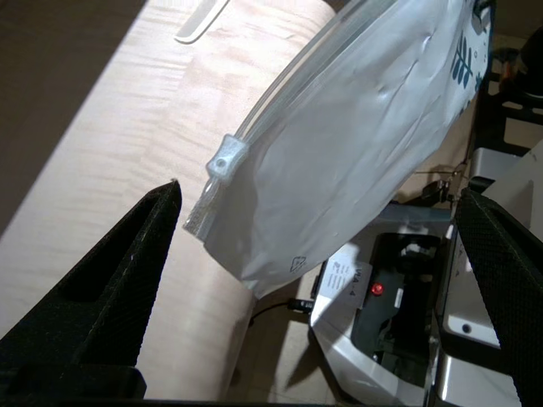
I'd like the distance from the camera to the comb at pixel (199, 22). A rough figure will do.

approximately 16 in

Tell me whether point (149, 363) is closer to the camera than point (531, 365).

nope

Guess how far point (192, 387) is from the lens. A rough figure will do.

approximately 11 in

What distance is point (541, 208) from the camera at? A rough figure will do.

approximately 12 in

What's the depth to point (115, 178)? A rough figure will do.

approximately 13 in

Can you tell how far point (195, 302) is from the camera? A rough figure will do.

approximately 12 in

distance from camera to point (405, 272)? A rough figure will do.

approximately 33 in

